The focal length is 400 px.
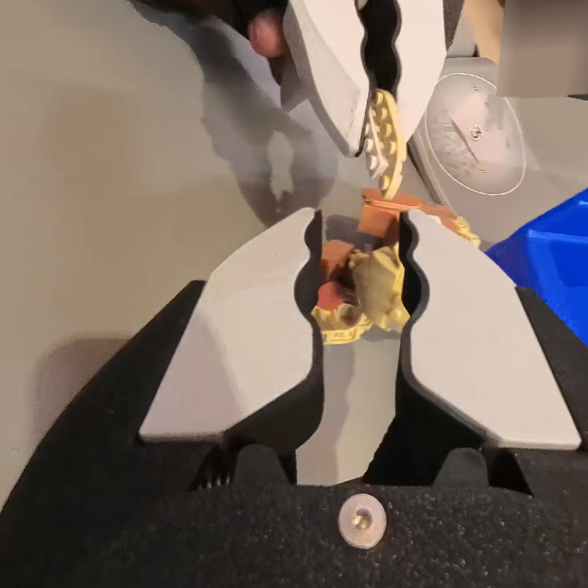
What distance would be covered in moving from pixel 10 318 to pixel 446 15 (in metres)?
0.223

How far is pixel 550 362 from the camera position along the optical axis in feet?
0.234

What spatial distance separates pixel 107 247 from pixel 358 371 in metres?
0.141

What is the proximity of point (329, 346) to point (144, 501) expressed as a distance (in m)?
0.164

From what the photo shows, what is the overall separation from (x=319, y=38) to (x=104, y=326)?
15.4 centimetres

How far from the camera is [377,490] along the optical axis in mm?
56

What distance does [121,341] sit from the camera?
7.96 inches

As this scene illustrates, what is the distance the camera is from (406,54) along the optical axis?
0.448 feet

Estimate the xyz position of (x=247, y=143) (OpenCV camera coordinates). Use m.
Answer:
(-0.028, -0.097, 0.255)

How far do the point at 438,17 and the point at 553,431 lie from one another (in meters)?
0.158

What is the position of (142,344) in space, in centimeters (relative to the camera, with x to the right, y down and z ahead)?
(-2.8, 0.9, 8.6)

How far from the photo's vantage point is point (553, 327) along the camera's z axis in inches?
3.06

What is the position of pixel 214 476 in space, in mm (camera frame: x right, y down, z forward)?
(-11, 28, 70)

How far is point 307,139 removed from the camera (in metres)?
0.268

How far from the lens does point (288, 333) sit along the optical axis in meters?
0.084

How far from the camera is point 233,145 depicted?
0.825ft

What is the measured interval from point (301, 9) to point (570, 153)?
34.0 centimetres

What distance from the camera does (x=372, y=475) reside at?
0.204 meters
